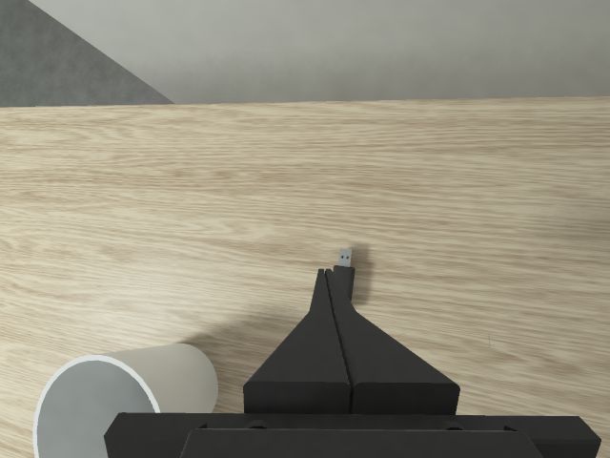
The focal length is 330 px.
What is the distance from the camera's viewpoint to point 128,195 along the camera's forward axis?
0.278m

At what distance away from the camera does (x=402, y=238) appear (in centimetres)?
22.0

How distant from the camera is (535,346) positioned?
19.6cm

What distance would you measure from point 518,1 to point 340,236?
1.711 ft

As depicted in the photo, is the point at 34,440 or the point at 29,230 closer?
the point at 34,440

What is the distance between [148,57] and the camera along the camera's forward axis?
751 mm

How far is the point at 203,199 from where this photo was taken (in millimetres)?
259

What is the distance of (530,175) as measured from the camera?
0.203 meters

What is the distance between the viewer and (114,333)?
271mm

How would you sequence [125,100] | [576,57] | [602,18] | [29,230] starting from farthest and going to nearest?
[125,100], [576,57], [602,18], [29,230]

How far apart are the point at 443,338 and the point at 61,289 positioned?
31.3 cm

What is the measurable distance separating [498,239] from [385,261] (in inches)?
2.76

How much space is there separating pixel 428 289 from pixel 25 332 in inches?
13.63

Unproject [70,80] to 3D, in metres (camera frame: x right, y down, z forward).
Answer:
(-0.803, -0.507, 1.119)

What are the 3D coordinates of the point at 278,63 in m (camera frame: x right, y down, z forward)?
(-0.058, -0.365, 0.721)

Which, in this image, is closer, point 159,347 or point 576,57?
point 159,347

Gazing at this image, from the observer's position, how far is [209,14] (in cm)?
58.6

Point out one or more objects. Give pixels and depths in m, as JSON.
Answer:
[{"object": "cup", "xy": [112, 390], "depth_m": 0.230}, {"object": "plug", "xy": [345, 272], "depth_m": 0.215}]
